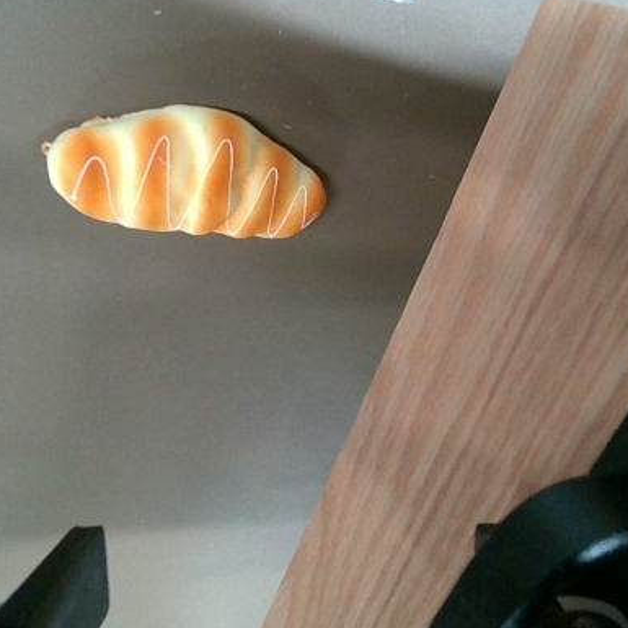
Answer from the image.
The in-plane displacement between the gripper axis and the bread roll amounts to 2.2 inches to the left and 3.5 inches up.
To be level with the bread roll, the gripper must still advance 5.6 inches.
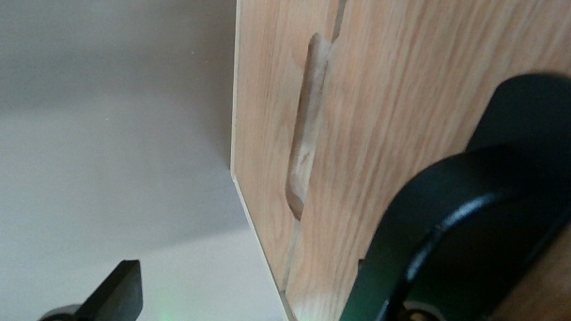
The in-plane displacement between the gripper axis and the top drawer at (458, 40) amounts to 2.7 inches to the right and 3.4 inches up.
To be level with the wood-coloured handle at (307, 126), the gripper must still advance 2.4 inches.
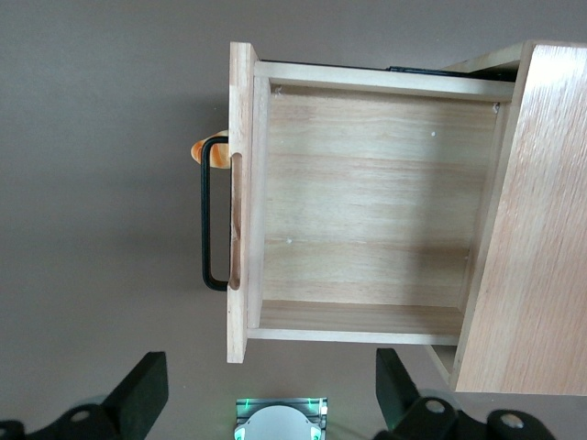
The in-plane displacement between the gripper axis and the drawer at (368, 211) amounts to 4.0 inches to the right and 0.9 inches up.
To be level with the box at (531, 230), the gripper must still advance 6.3 inches.
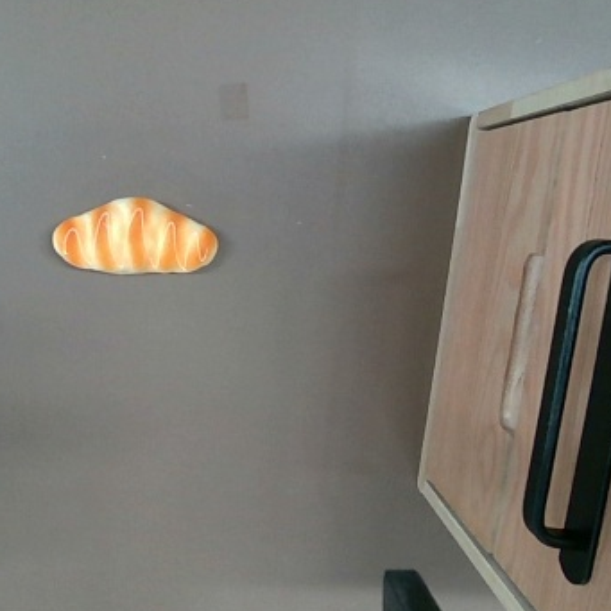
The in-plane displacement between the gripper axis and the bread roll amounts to 2.3 inches to the left and 2.3 inches up.
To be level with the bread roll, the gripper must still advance 16.6 inches.
